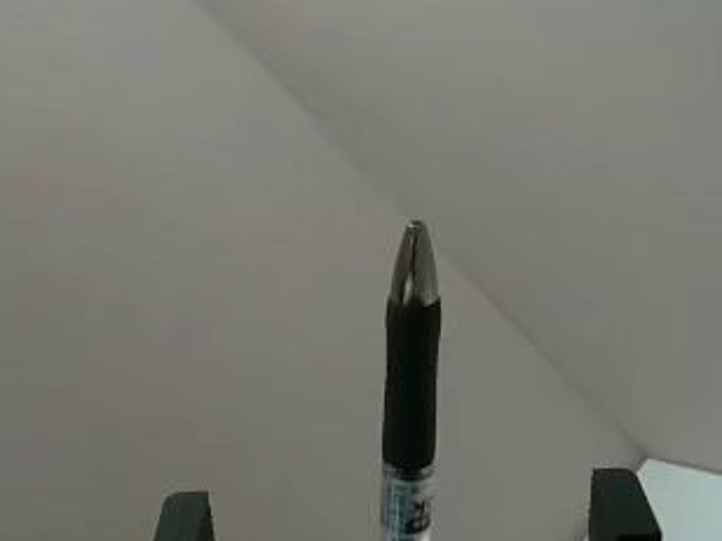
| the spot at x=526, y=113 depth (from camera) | 604mm |
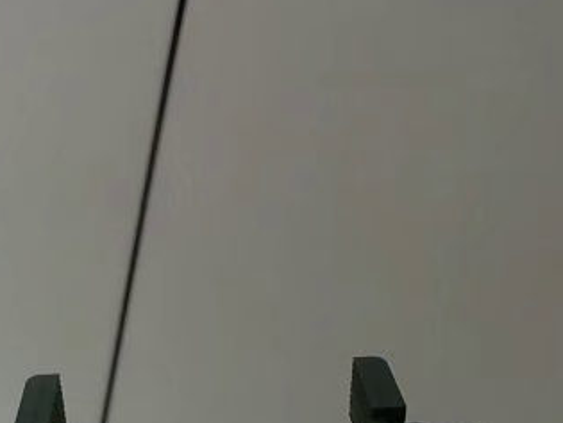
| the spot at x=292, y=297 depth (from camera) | 385mm |
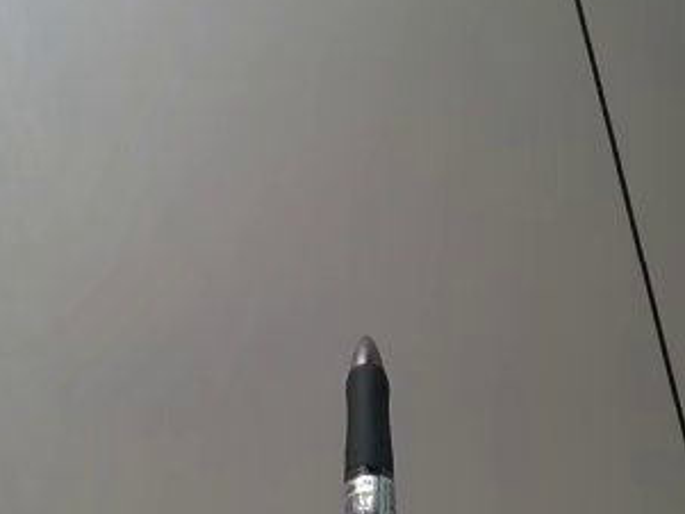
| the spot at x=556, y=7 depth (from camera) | 555mm |
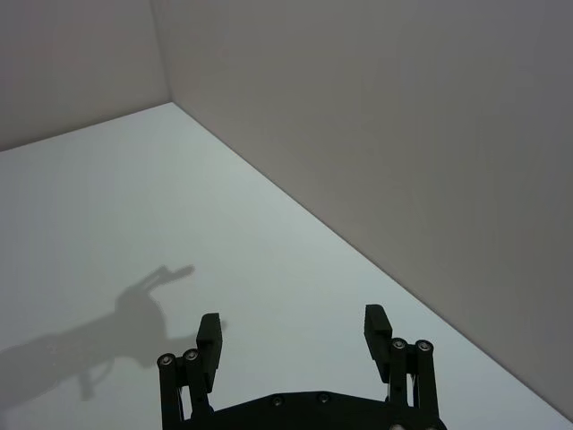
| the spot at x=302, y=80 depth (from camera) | 457mm |
